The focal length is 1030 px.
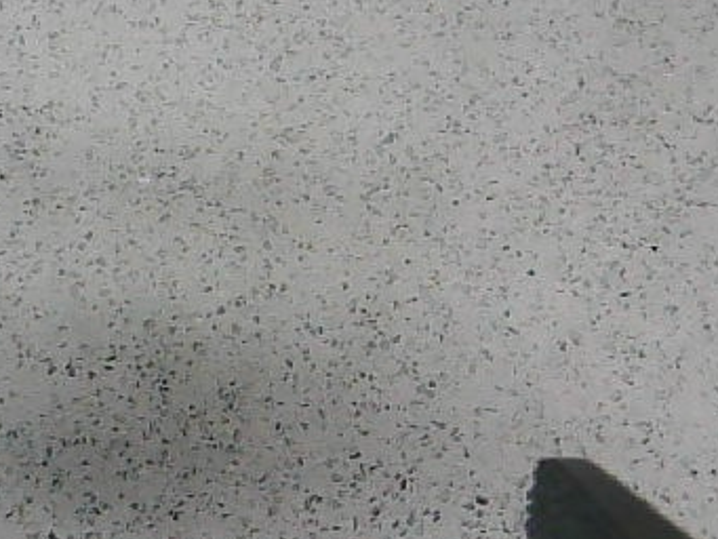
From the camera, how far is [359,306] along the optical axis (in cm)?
32.3

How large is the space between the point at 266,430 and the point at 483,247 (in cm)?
9.3

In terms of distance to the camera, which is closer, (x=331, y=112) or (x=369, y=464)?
(x=369, y=464)

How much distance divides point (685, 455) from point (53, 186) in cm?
21.0

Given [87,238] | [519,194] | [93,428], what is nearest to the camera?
[93,428]

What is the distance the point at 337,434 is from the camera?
11.93 inches

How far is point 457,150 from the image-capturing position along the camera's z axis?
0.353 m

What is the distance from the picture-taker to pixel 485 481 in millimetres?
302

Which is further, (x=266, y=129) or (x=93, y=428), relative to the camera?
(x=266, y=129)

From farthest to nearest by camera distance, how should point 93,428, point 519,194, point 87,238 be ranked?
point 519,194, point 87,238, point 93,428

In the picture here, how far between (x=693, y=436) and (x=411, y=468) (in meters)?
0.083

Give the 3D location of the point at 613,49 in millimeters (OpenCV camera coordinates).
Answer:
(89, -78, 380)

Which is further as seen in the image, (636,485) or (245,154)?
(245,154)

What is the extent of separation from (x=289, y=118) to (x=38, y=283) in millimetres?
101

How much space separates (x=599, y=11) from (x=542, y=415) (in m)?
0.158

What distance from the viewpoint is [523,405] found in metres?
0.314

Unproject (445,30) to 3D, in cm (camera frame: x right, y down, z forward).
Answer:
(3.0, -8.5, 37.6)

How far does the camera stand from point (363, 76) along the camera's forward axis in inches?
14.30

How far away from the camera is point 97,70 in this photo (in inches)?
13.88

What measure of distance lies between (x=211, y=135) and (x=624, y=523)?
0.266 m

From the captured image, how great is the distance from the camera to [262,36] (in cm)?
36.6

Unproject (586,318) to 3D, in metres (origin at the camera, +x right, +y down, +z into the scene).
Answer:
(0.069, 0.015, 0.329)

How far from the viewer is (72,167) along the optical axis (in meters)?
0.334
